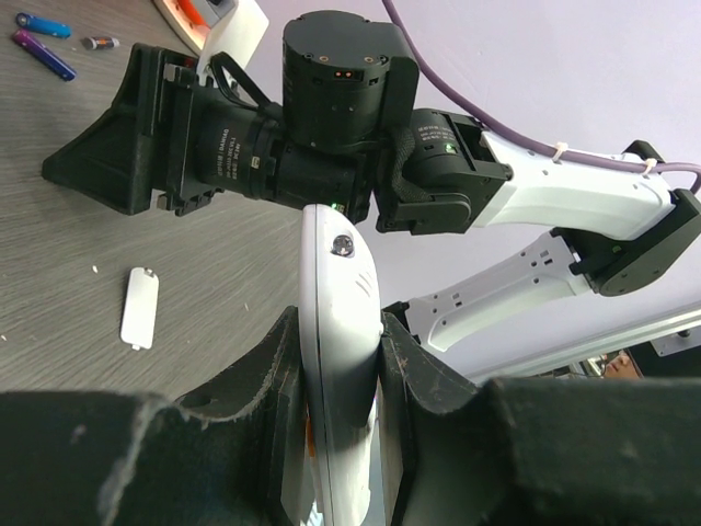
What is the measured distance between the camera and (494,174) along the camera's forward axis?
27.6 cm

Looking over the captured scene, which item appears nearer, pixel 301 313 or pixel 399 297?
pixel 301 313

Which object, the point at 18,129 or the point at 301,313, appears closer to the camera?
the point at 301,313

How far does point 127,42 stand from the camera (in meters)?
0.440

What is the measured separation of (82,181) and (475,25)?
66.4 centimetres

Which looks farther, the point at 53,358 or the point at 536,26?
the point at 536,26

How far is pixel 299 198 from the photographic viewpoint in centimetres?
27.2

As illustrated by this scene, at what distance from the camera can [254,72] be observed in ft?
2.505

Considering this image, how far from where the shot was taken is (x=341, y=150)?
244mm

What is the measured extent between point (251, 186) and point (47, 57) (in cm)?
20.1

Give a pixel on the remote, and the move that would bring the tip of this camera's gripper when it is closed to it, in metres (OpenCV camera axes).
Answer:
(338,284), offset (0.001, -0.014, -0.052)

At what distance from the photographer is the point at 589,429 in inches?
1.25

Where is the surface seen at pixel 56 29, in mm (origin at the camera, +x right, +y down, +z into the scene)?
(-234, -187, 337)

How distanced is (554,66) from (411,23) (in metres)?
0.249

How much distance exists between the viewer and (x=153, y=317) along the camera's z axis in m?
0.326

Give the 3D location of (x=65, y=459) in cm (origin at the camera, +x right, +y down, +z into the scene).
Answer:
(-2.0, 1.4, 3.0)

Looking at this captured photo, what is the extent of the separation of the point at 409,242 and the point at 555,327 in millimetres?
330

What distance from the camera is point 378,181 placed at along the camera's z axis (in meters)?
0.276
